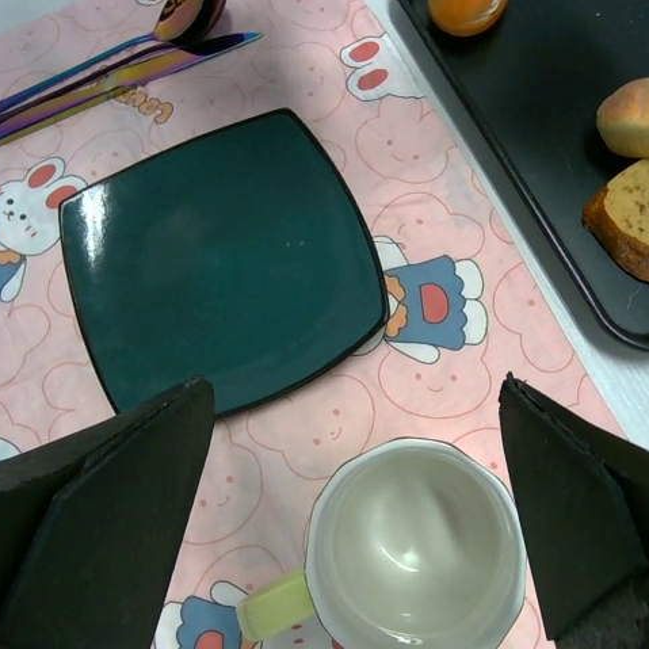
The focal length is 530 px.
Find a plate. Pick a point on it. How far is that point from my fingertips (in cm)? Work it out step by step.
Where the fingertips would meet: pixel (355, 391), depth ≈ 14.9 cm
Plate: pixel (216, 256), depth ≈ 34.0 cm
Ahead = object depth − fingertip depth = 34.0 − 14.9 = 19.1 cm
Right of the fingertips ≈ -9.8 cm
Down from the fingertips ≈ -6.5 cm
Straight-line distance = √(ahead² + right² + down²) = √(19.1² + (-9.8)² + (-6.5)²) = 22.4 cm
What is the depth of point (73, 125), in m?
0.389
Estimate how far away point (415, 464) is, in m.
0.218
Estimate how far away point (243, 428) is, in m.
0.320
